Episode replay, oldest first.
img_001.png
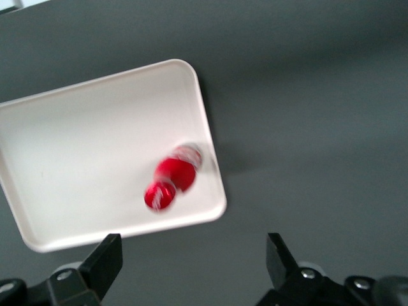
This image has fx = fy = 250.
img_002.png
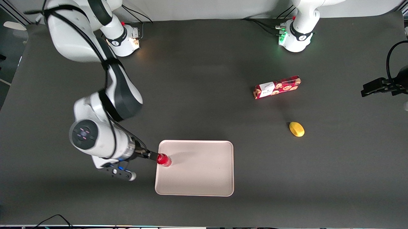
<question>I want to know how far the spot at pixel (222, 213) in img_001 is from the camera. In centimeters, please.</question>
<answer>39.9 centimetres</answer>
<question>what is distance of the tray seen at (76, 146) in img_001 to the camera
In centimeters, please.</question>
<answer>39.5 centimetres</answer>
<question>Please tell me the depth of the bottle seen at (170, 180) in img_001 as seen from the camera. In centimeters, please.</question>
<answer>29.5 centimetres</answer>
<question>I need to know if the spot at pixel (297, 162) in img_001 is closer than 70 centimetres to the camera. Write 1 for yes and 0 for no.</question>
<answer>1</answer>
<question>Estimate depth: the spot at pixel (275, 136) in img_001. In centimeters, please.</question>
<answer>37.1 centimetres</answer>
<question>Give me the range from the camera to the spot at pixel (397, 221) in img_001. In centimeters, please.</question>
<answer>37.9 centimetres</answer>
